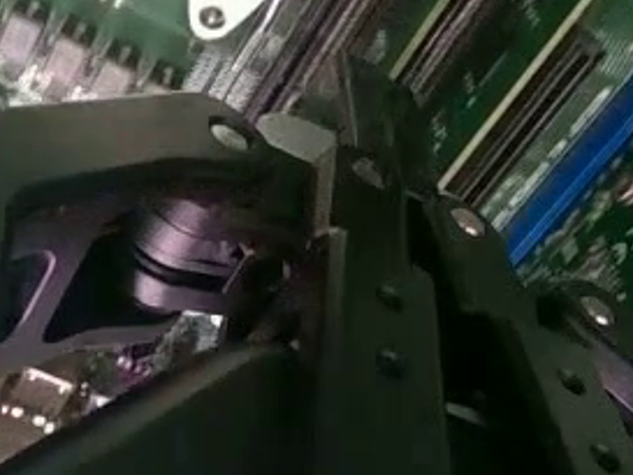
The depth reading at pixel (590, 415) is 9.4 centimeters.
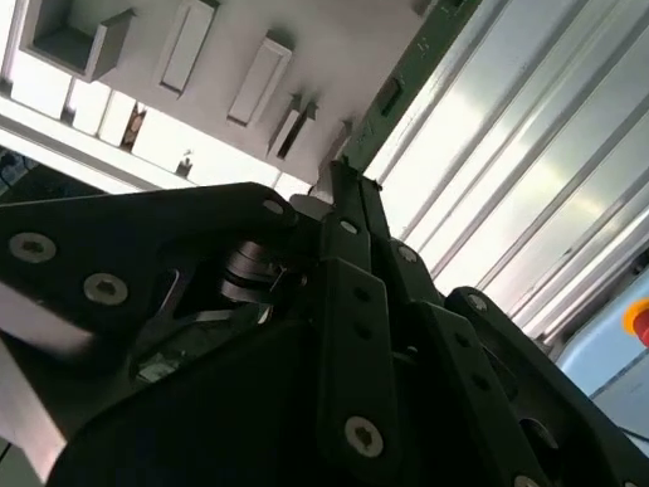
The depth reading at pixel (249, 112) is 29.5 centimeters.
